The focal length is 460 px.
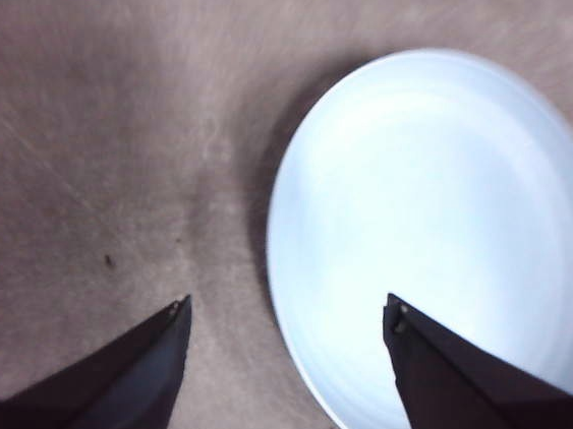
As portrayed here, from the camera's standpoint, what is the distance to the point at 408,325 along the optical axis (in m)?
0.112

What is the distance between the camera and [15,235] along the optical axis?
181 mm

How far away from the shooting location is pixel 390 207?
235 millimetres

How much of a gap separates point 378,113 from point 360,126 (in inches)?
0.52

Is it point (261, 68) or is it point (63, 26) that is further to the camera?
point (261, 68)

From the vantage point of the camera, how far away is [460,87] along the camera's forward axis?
0.251 metres

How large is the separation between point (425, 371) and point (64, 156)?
16.3 cm

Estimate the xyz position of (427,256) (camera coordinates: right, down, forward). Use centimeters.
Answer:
(7.3, 2.2, 23.8)

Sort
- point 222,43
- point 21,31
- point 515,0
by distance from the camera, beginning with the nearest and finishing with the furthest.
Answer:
1. point 21,31
2. point 222,43
3. point 515,0

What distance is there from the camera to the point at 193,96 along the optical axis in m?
0.216

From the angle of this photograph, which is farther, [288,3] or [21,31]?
[288,3]

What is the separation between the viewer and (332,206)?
0.736 ft

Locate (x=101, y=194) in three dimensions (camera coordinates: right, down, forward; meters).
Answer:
(-0.078, -0.008, 0.195)

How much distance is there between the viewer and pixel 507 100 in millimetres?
253

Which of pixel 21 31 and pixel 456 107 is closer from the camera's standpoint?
pixel 21 31

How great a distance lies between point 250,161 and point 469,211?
0.123 m

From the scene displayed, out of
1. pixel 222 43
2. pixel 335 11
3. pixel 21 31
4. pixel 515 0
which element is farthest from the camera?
pixel 515 0

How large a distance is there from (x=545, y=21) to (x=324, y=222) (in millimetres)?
219

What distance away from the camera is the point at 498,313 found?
24.3 cm

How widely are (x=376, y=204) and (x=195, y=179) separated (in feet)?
0.295

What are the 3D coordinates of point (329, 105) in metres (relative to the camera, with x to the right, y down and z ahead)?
(0.021, -0.054, 0.229)

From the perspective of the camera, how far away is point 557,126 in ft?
0.829

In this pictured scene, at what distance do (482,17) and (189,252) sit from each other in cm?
23.2
